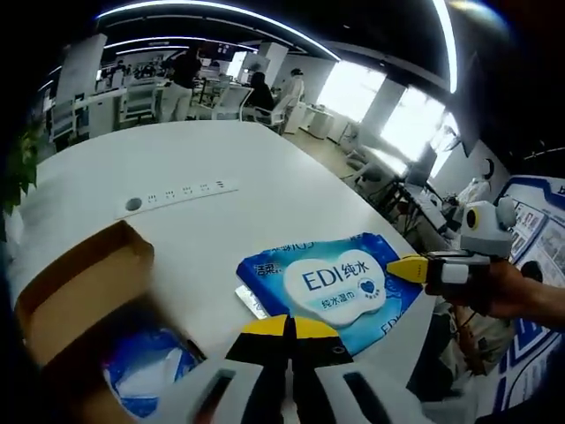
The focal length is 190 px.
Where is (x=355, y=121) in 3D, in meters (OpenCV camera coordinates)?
(1.492, -2.493, 3.597)

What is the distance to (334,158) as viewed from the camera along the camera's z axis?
309.6 centimetres

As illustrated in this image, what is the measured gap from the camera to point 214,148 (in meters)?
0.537

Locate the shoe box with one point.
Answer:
(75, 296)

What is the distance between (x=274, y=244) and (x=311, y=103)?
4511mm

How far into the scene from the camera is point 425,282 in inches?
5.94

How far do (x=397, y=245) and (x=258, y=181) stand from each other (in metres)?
0.466

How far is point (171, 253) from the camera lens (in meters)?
0.251

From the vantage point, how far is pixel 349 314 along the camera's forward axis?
0.434ft

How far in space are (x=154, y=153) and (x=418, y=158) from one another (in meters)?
0.993

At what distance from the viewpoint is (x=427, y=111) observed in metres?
2.445

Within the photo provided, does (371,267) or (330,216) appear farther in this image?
(330,216)

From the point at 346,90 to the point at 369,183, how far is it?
3.069 m

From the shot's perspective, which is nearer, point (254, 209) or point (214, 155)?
point (254, 209)

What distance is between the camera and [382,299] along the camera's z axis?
15.0 centimetres

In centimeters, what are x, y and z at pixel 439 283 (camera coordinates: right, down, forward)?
(15.4, 5.6, 14.2)

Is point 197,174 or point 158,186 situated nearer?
point 158,186

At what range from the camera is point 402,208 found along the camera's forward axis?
178.6 cm
